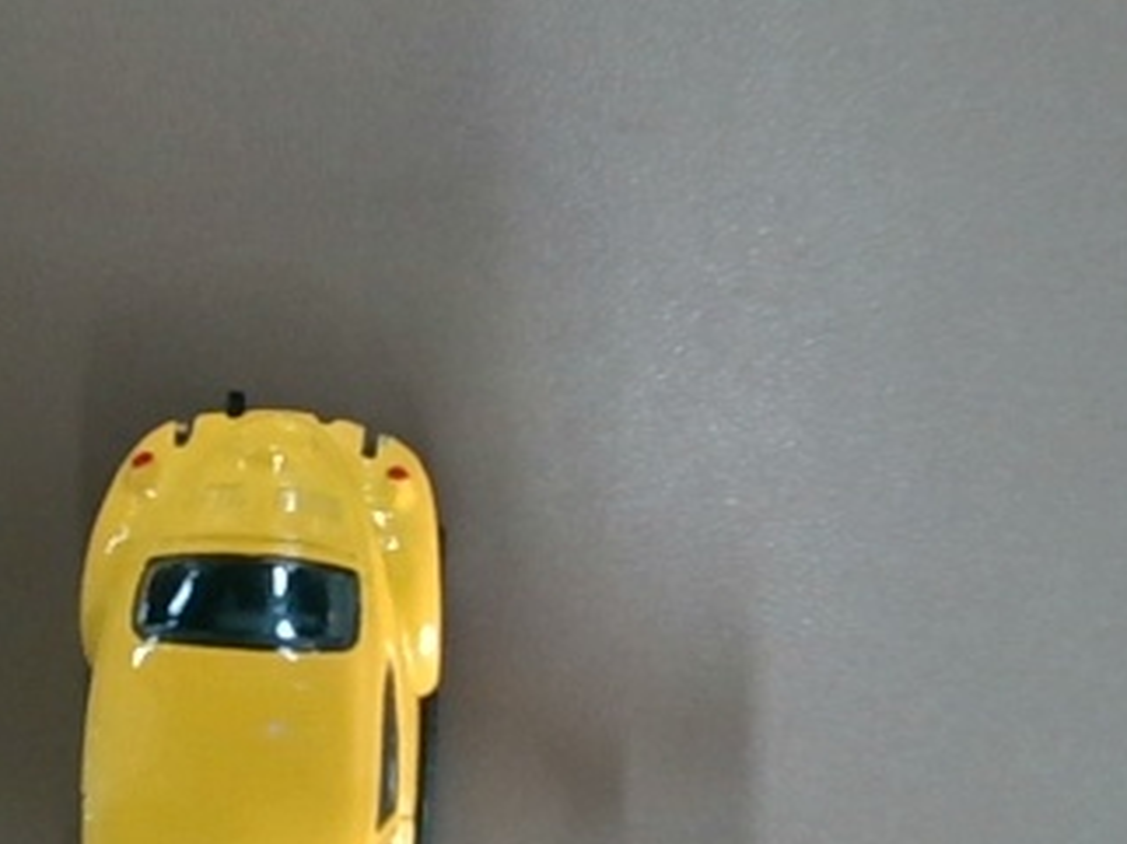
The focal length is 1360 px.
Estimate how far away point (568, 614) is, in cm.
18.6
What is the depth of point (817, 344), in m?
0.183
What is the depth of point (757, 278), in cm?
18.3
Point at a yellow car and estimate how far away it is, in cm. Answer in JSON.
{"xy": [260, 604], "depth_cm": 15.6}
